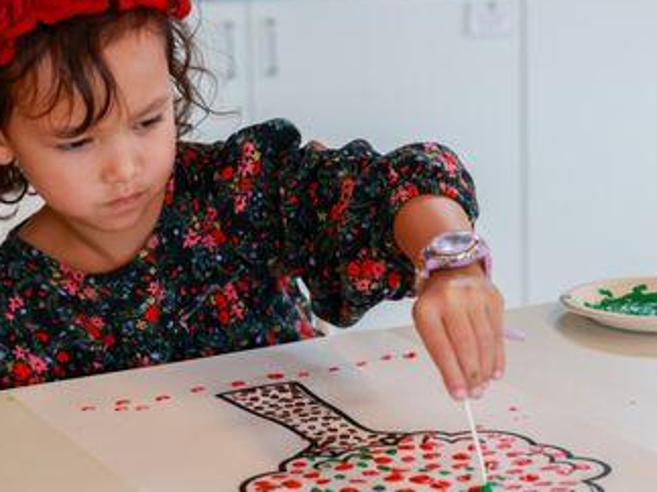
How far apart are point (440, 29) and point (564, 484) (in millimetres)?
2242

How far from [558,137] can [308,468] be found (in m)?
2.34

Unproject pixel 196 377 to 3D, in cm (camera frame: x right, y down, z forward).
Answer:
(-10, 10, 127)

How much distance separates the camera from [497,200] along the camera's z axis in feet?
10.8

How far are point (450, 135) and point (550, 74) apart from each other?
9.6 inches

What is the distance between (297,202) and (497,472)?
0.52 meters

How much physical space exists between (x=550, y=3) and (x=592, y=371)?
6.86 ft

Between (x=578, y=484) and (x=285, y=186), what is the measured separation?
58cm

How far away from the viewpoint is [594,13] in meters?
3.31

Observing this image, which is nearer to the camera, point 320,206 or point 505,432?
point 505,432

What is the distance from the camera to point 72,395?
124 cm

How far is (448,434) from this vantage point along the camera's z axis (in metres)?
1.12

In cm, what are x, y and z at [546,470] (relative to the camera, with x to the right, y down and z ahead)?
(14, 14, 104)

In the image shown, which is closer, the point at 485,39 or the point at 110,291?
the point at 110,291

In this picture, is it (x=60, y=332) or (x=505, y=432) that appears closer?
(x=505, y=432)

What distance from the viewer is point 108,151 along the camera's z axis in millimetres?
1330

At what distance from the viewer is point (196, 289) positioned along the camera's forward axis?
61.2 inches

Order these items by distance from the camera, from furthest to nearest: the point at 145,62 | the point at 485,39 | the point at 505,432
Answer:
the point at 485,39
the point at 145,62
the point at 505,432

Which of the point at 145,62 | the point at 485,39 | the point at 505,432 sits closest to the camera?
the point at 505,432

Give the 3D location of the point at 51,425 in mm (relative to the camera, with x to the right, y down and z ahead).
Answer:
(-197, 128, 1165)

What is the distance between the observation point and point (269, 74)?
3058 mm

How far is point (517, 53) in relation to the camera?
3249 millimetres

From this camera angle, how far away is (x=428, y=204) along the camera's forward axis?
4.19ft
